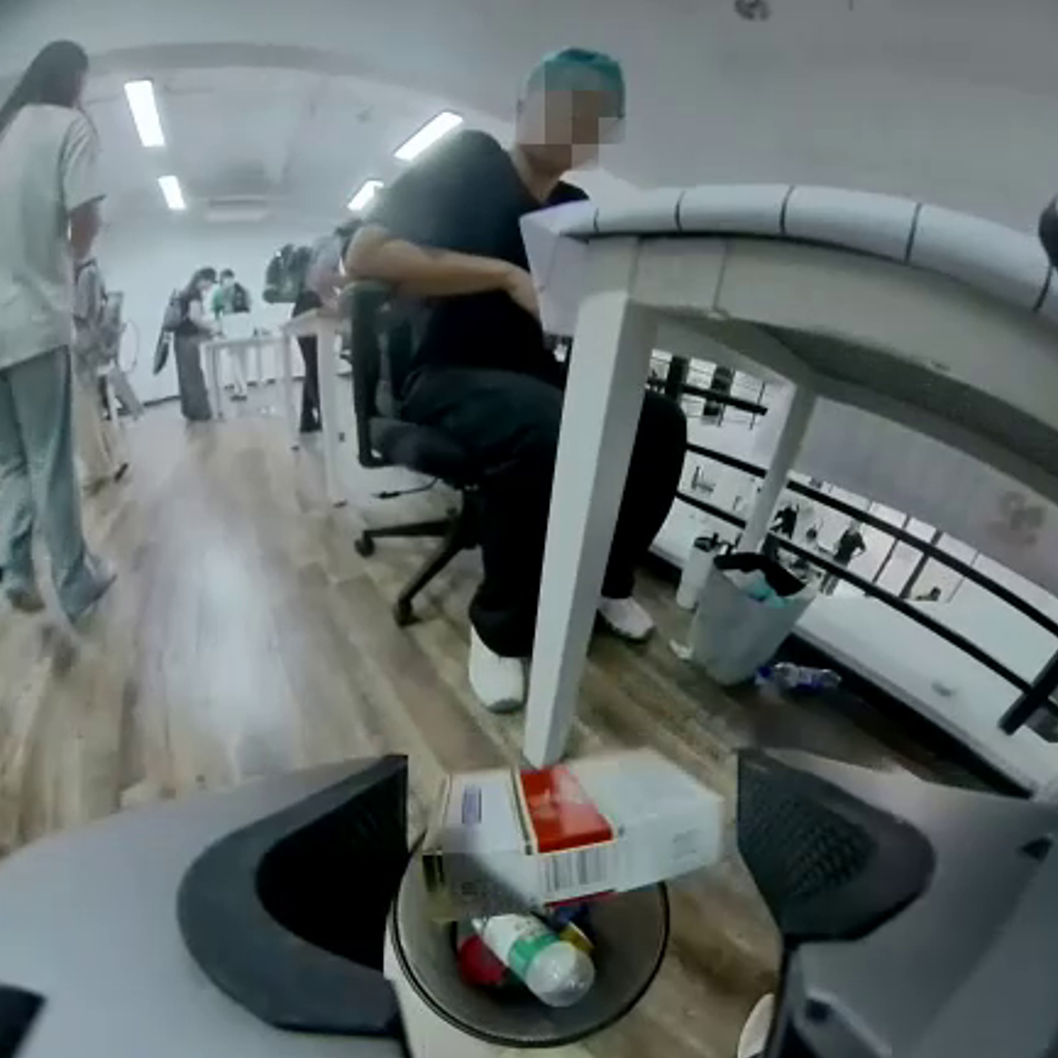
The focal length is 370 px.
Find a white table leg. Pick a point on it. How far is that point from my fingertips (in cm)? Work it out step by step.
Where the fingertips would meet: at (605, 746), depth ≈ 11.0 cm
White table leg: at (609, 367), depth ≈ 26.7 cm
Ahead = object depth - fingertip depth = 26.7 - 11.0 = 15.7 cm
Right of the fingertips ≈ 1.5 cm
Down from the fingertips ≈ -21.8 cm
Total distance = √(ahead² + right² + down²) = √(15.7² + 1.5² + (-21.8)²) = 26.9 cm
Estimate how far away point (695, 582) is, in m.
1.05
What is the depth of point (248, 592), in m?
0.82
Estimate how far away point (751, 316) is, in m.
0.19
